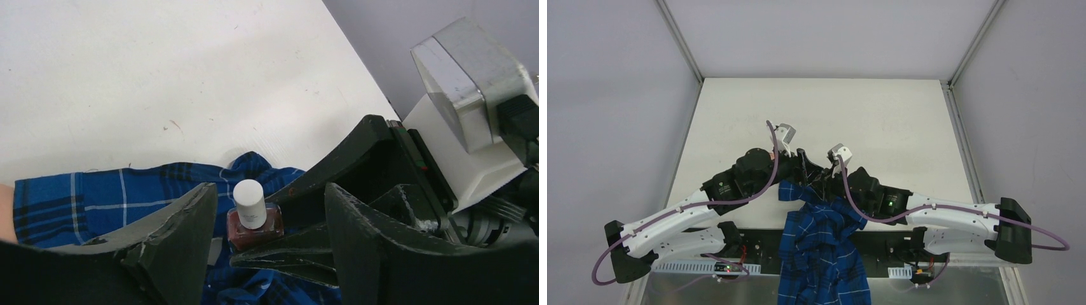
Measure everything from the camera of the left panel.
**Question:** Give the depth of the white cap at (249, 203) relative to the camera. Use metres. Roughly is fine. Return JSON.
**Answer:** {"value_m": 0.14}

